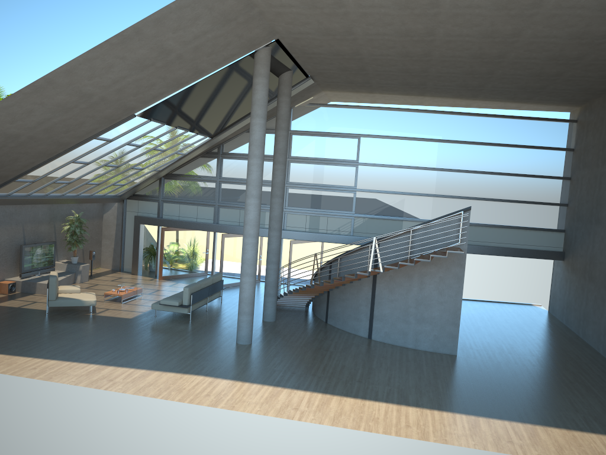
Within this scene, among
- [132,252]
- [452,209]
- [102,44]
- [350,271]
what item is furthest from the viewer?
[132,252]

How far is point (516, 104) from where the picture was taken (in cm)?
1777

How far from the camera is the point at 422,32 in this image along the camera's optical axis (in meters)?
10.8

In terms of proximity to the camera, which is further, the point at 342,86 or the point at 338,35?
the point at 342,86

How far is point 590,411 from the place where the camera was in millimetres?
9859

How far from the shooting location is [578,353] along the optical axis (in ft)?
45.1

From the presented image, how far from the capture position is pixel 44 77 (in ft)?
30.1

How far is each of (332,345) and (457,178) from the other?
26.7ft

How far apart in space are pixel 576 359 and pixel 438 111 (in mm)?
8810

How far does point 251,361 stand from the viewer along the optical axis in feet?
37.1

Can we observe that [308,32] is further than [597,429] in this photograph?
Yes

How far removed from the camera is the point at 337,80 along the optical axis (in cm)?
1596

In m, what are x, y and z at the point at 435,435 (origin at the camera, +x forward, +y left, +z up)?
(8.40, -2.12, -3.32)

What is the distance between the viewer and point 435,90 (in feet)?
54.1

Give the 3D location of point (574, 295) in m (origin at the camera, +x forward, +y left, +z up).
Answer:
(16.32, -8.45, -2.13)

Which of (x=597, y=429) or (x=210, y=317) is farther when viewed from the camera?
(x=210, y=317)

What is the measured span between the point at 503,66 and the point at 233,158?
9.63 metres

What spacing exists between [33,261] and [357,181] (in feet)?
35.7

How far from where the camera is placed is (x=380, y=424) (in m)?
8.65

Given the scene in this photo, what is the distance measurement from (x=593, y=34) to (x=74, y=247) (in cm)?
1742

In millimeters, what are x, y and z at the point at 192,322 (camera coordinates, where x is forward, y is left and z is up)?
(14032, 2951, -2540)

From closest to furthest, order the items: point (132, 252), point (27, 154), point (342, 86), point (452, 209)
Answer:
point (27, 154) < point (342, 86) < point (452, 209) < point (132, 252)

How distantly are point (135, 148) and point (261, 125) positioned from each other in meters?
4.90
